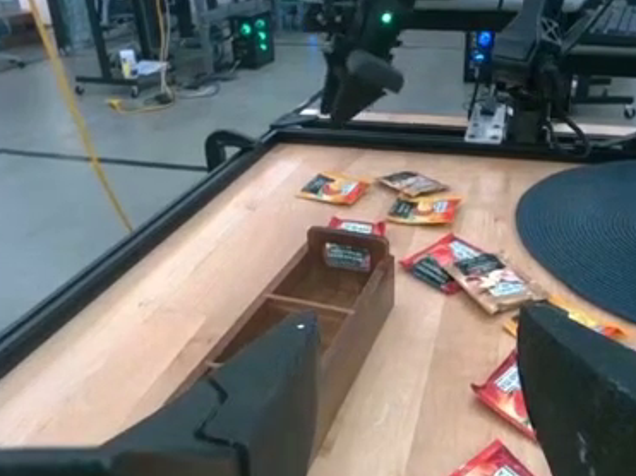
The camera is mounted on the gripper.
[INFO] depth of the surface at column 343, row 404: 375 millimetres
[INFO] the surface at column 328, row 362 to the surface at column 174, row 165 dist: 2790 millimetres
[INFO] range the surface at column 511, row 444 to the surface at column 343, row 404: 110 millimetres
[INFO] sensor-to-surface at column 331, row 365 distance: 350 millimetres
